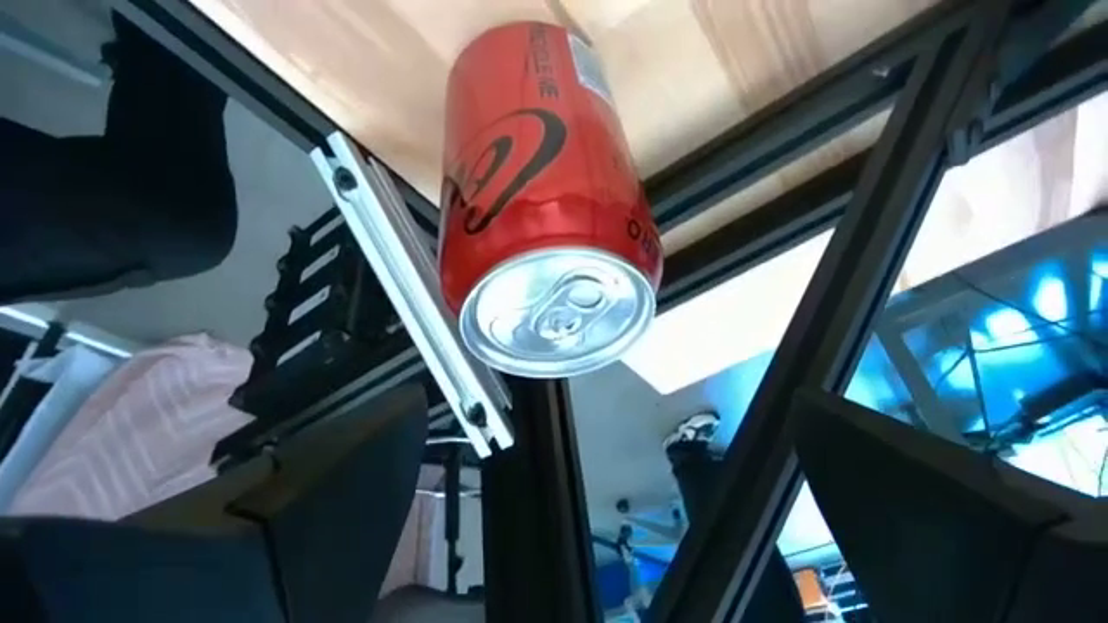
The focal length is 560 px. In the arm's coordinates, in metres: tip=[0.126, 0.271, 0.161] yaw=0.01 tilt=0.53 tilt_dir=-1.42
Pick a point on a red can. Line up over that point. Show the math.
Red can: pixel (546, 215)
Going straight down, the gripper lands at: (589, 259)
Offset right in the picture ≈ -0.010 m
Offset up in the picture ≈ 0.006 m
Picture right, in the arm's axes = (cos(yaw), sin(yaw)) = (cos(0.01), sin(0.01)) = (1.000, 0.010)
Picture up, in the arm's axes = (-sin(yaw), cos(yaw)) = (-0.010, 1.000)
Move = offset right × picture right + offset up × picture up = -0.010 × (1.000, 0.010) + 0.006 × (-0.010, 1.000) = (-0.010, 0.006) m
Target = tip + move = (0.126, 0.271) + (-0.010, 0.006) = (0.116, 0.277) m
Length of the move = √((-0.010)² + 0.006²) = 0.012 m
Lined up to begin with (within 0.02 m)? 0.012 < 0.02, so yes
